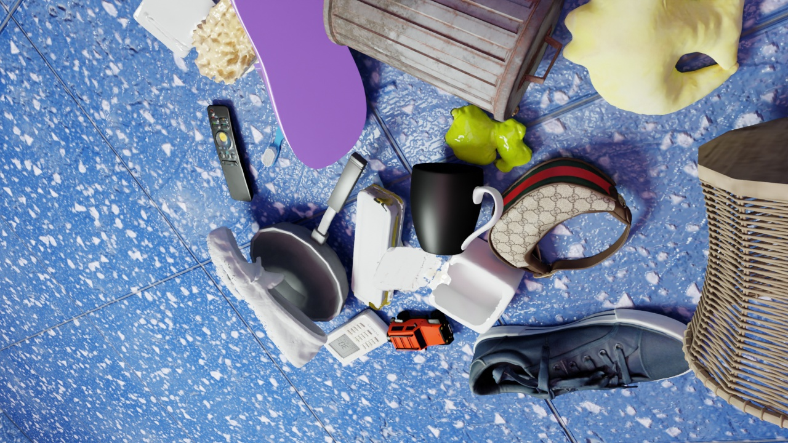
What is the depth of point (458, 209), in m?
0.615
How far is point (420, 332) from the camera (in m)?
0.819
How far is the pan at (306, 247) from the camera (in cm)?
80.9
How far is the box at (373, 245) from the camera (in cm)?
79.1
